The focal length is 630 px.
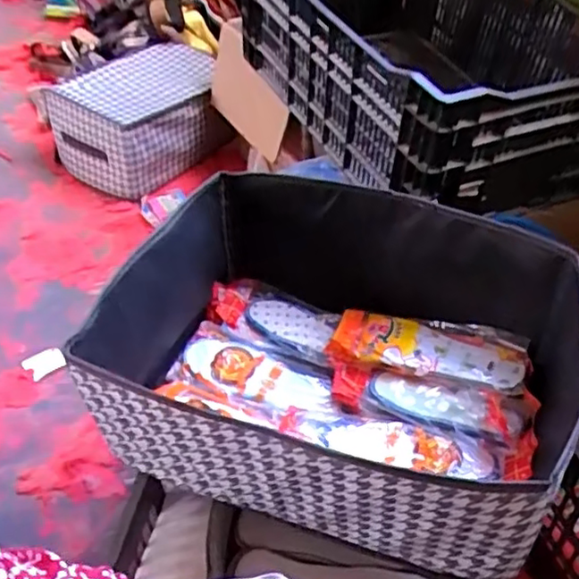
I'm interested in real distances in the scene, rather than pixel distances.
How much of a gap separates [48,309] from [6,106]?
108.3cm

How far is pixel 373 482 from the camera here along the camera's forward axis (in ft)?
1.448

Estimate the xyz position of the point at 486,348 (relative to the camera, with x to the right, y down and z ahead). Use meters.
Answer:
(0.223, 0.066, 0.697)

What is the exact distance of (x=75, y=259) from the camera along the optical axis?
138.7 cm

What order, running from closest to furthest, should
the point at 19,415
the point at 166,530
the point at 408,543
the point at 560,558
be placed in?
the point at 408,543, the point at 166,530, the point at 560,558, the point at 19,415

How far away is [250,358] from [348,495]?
0.281 metres

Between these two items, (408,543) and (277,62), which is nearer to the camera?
(408,543)

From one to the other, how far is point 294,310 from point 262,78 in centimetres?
67.2

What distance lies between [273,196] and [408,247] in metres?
0.161

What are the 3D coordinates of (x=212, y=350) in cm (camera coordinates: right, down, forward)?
(-8.8, 7.2, 73.5)

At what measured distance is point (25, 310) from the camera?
1315 mm

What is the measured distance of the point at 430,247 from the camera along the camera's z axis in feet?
2.266

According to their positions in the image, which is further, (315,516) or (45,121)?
(45,121)

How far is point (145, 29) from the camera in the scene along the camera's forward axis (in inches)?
71.76

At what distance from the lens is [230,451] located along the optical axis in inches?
19.72

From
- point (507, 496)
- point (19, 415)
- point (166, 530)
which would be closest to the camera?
point (507, 496)

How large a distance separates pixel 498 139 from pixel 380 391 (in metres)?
0.391

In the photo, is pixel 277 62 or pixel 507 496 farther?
pixel 277 62

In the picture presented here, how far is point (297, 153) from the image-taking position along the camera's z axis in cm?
134.0

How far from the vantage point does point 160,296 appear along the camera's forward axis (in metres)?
0.682

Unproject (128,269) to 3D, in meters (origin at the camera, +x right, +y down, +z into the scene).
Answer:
(-0.150, -0.017, 0.617)

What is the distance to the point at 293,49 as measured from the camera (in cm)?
105.9

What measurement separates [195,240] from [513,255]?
0.346 meters
